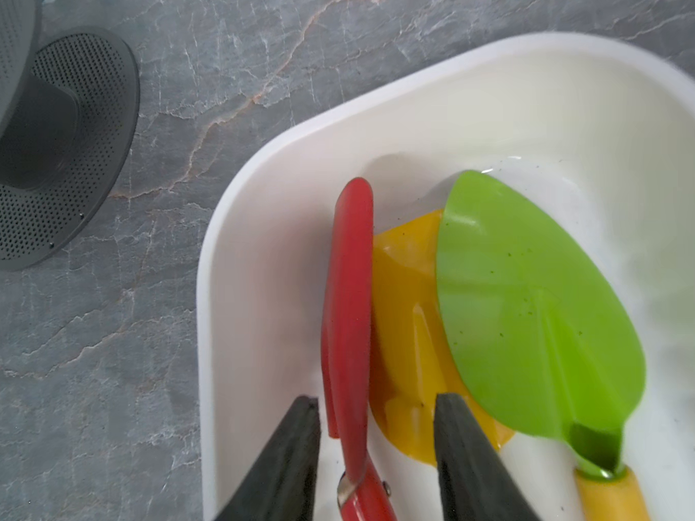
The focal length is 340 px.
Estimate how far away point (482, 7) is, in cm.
18.9
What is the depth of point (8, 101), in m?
0.181
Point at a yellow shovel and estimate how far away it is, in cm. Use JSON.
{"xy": [406, 308], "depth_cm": 14.0}
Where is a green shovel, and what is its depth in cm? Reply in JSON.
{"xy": [527, 308], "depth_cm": 12.0}
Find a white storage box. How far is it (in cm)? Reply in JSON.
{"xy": [206, 329], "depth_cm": 11.2}
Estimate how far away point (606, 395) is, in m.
0.109
